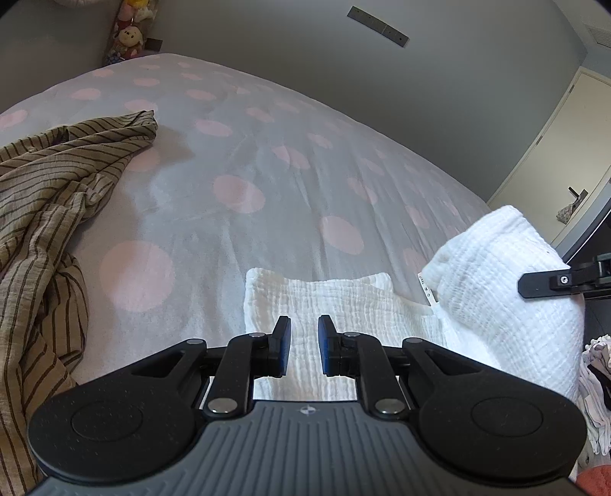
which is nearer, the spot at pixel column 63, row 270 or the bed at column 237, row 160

The spot at pixel column 63, row 270, I think.

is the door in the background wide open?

no, the door in the background looks shut.

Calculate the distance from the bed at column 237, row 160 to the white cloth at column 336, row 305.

Approximately 26.0 cm.

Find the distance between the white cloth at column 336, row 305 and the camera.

Estimated at 27.9 cm.

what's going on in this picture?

a black two-fingered gripper is over a bed with a polka-dot sheet, where a white cloth is being lifted at one corner by another dark gripper on the right and a striped brown fabric lies on the left.

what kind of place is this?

it looks like a bedroom, with a bed in front of a plain grey wall.

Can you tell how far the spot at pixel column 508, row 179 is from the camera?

The camera is 209.5 cm from the spot at pixel column 508, row 179.

